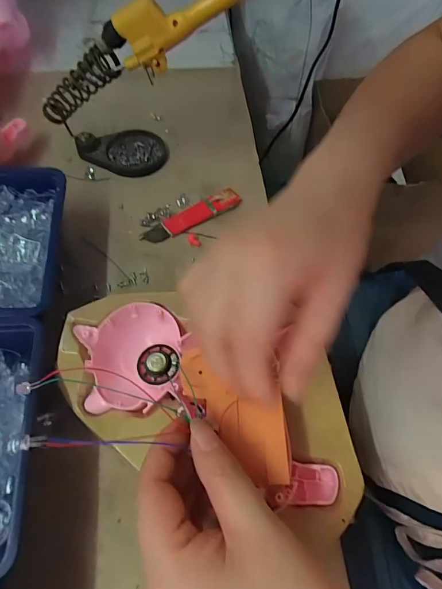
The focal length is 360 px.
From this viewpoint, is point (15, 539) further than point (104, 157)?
No

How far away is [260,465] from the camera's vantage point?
0.188 m

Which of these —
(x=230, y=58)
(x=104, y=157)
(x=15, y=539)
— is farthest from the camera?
(x=230, y=58)

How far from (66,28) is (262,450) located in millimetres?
620

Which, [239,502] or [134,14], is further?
[134,14]

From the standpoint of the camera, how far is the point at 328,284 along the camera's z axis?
16.4 cm

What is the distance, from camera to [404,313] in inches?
12.71

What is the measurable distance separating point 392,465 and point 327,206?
214 millimetres

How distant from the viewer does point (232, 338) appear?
0.510 feet

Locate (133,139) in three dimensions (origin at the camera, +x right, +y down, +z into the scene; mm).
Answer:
(-99, -176, 403)

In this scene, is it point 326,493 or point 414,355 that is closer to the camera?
point 326,493

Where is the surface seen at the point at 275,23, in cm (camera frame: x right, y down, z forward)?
(10.2, -50.5, 66.5)

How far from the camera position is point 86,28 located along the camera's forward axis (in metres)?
0.527

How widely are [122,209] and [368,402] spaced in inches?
11.68

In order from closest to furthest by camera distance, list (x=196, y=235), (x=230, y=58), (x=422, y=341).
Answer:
(x=422, y=341)
(x=196, y=235)
(x=230, y=58)

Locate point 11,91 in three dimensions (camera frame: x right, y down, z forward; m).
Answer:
(-0.261, -0.253, 0.443)

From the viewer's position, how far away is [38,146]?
15.29 inches

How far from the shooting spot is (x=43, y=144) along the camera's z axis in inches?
15.38

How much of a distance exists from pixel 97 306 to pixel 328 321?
0.531 ft

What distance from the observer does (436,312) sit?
0.964ft

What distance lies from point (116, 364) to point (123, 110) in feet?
1.000

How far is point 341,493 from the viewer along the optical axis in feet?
0.697

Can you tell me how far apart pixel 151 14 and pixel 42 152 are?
19.1cm
